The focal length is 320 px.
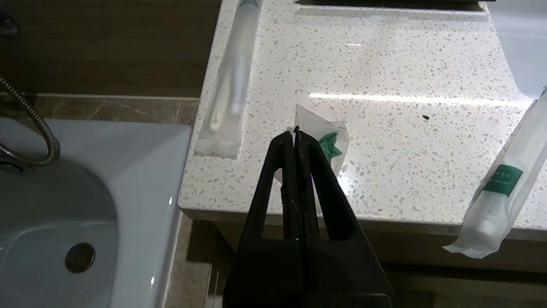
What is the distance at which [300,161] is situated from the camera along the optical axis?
0.378 feet

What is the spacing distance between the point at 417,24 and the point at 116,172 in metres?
0.505

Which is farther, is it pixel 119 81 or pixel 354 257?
pixel 119 81

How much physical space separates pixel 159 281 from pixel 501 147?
1.464ft

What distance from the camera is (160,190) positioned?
51.6 centimetres

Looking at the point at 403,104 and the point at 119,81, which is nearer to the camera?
the point at 403,104

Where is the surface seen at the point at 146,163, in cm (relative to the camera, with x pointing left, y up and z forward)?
(22.2, -1.7, 54.3)

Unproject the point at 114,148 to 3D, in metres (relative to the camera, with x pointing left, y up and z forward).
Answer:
(0.288, 0.009, 0.562)

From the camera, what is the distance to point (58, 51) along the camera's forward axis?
0.545 metres

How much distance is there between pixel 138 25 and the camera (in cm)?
48.6

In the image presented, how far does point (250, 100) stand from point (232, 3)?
14.8 cm

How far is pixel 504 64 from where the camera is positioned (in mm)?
335

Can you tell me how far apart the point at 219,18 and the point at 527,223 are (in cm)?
36.9

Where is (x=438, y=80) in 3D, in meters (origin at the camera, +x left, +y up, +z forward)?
(-0.171, 0.076, 0.328)

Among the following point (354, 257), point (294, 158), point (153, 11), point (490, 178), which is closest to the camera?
point (354, 257)

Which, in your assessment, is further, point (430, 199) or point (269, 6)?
point (269, 6)

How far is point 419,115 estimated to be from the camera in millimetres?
307

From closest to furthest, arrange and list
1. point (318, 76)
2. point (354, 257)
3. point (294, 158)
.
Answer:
point (354, 257) < point (294, 158) < point (318, 76)

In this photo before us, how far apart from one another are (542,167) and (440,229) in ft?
0.359

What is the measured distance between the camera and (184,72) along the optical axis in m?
0.574

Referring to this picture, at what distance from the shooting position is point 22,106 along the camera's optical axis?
480 mm

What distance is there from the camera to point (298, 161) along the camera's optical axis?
4.58 inches

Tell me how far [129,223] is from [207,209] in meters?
0.281
